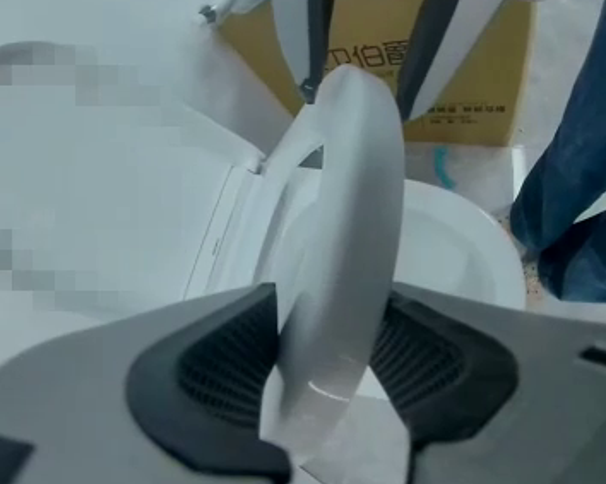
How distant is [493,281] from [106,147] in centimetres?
61.7

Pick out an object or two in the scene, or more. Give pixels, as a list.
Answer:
- toilet seat [348, 226]

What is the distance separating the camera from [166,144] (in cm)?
42.2

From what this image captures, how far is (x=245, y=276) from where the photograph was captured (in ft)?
1.62

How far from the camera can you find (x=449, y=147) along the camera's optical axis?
757 millimetres

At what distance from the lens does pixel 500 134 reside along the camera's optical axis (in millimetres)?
613

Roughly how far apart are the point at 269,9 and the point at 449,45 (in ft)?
2.00

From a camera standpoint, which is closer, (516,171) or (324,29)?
(324,29)

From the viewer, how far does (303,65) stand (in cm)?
10.2

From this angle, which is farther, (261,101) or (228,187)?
(261,101)

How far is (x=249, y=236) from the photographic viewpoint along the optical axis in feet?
1.67

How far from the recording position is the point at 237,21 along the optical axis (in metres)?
0.51

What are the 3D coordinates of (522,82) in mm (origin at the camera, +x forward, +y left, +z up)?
(415, -538, 345)

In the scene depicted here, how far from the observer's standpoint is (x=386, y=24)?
40.0cm

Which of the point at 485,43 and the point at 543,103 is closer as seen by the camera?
the point at 485,43

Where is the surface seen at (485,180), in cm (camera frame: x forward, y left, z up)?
(69.2, -57.7, 16.4)

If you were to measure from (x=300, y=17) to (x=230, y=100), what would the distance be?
76.5 centimetres

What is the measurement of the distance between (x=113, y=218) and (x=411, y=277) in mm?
561
